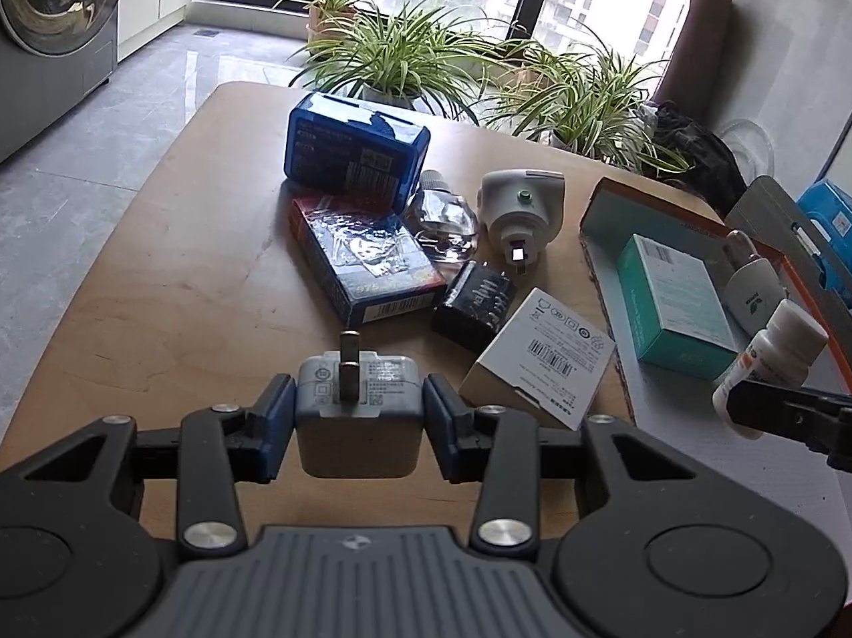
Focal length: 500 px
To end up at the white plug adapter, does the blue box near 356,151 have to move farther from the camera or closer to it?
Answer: closer
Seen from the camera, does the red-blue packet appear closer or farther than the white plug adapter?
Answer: farther
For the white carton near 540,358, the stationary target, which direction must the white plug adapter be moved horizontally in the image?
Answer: right
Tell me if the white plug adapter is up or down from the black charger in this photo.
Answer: down
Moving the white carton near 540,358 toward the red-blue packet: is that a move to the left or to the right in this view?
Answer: left
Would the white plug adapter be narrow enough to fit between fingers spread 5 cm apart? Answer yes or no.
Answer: yes
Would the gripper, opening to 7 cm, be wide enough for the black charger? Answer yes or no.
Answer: yes
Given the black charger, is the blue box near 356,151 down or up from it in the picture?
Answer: up
